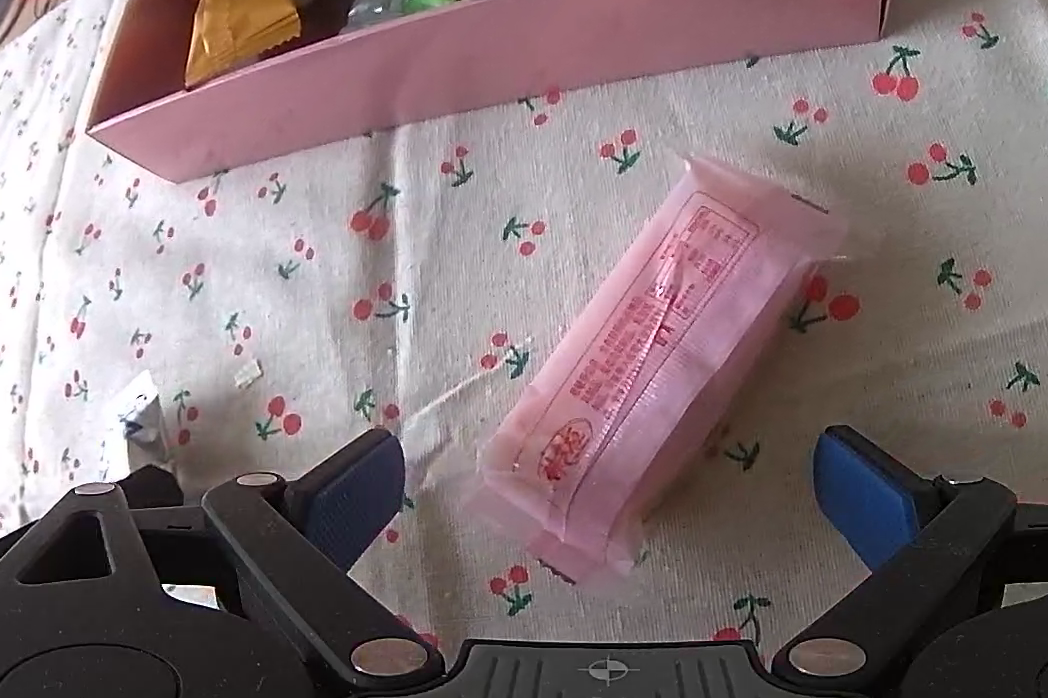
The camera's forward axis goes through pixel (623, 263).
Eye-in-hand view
What is the position of the pink snack pack in m, measured from the camera along the axes x right, y down, z forward? -> [0.011, 0.017, 0.148]
